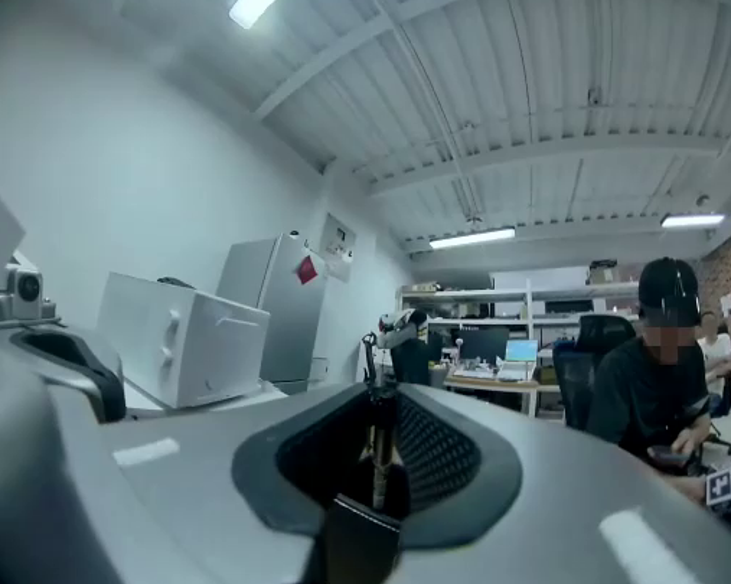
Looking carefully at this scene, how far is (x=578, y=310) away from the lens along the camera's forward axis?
2.604 metres

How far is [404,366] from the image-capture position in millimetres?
1551

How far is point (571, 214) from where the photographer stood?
2.191 meters

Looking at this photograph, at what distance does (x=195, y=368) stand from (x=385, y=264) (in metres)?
2.934

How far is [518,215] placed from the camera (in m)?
2.579

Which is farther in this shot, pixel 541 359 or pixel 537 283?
pixel 537 283

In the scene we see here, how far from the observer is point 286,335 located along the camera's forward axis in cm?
127.8

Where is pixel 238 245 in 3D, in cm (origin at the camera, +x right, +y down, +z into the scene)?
(-89.7, -31.2, 141.9)

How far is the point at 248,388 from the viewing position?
0.578 m

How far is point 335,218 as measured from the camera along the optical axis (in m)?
2.246

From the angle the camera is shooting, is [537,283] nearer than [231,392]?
No

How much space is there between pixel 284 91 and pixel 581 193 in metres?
3.450

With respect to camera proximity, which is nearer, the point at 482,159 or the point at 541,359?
the point at 482,159

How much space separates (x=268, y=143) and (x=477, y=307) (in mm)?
3442

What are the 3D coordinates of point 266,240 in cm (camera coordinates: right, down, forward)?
(-61.8, -31.2, 127.7)

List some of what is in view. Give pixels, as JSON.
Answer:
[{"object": "holder", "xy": [356, 547]}, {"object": "thin pen", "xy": [381, 449]}]

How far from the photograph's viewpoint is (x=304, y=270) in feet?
4.608

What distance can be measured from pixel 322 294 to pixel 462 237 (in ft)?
6.724
